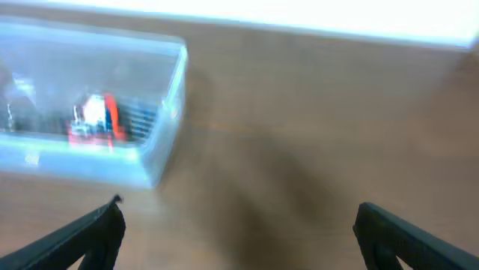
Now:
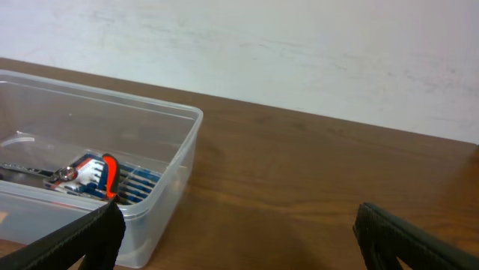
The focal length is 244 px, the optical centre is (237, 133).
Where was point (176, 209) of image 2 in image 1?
[176, 139]
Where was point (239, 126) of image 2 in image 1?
[228, 50]
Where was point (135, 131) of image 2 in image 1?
[125, 71]
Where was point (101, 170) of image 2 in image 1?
[104, 112]
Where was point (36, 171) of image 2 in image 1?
[46, 117]
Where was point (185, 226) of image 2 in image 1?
[185, 153]
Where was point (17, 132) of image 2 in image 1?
[14, 80]
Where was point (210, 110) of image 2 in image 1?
[197, 34]
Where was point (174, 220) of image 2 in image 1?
[175, 148]
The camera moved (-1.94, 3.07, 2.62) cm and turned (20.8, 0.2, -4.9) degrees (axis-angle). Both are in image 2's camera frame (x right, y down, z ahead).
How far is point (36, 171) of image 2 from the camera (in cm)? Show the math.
Same point in image 1: (46, 117)
Lens distortion: small
Without the rotation = (46, 117) rotated by (-20.8, -0.2, 4.9) degrees = (37, 190)
Disparity in y = 190 - 171 = 19 px
Pixels from centre = 190 - 133 = 57 px
Depth = (focal length × move down - pixels from centre × move ahead) / disparity = (244 × 3.07 - 57 × 2.62) / 19 = (749.08 - 149.34) / 19 = 599.74 / 19 = 31.6 cm
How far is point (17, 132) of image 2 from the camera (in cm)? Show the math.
Same point in image 1: (14, 80)
Lens distortion: small
Without the rotation = (14, 80) rotated by (-20.8, -0.2, 4.9) degrees = (20, 151)
Disparity in y = 151 - 132 = 19 px
Pixels from centre = 151 - 133 = 18 px
Depth = (focal length × move down - pixels from centre × move ahead) / disparity = (244 × 3.07 - 18 × 2.62) / 19 = (749.08 - 47.16) / 19 = 701.92 / 19 = 36.9 cm
